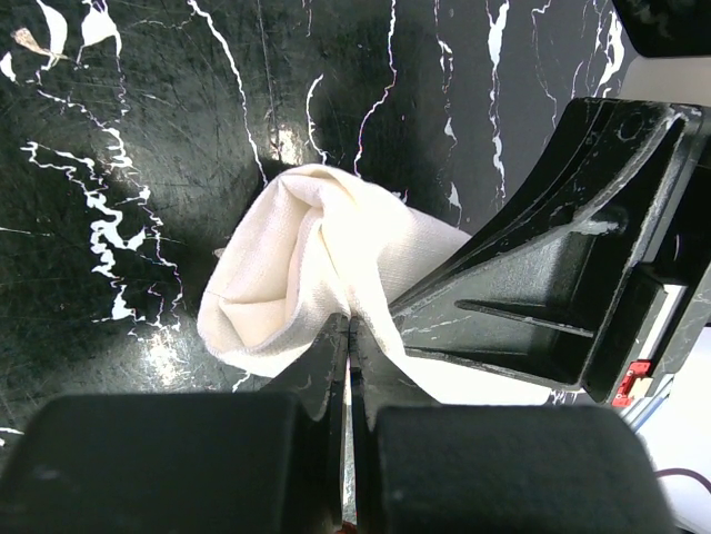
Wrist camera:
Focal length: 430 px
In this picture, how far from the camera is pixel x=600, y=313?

Around 147 millimetres.

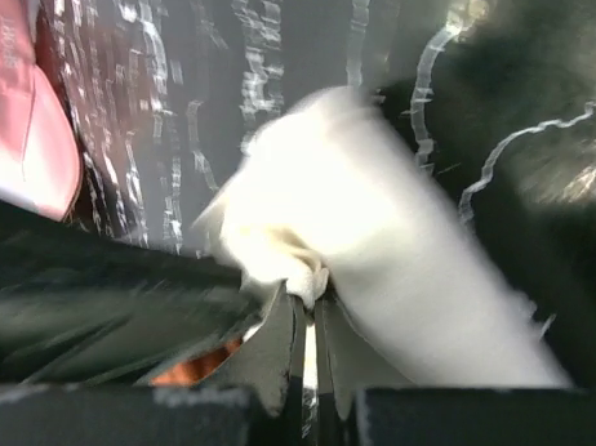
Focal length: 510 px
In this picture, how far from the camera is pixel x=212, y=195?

Around 239 millimetres.

